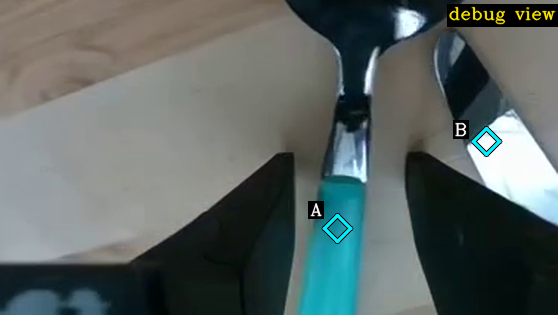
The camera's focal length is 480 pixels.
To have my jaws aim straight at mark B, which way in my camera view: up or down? up
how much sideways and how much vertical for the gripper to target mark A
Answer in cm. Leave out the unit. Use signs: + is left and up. (+0.5, -0.7)
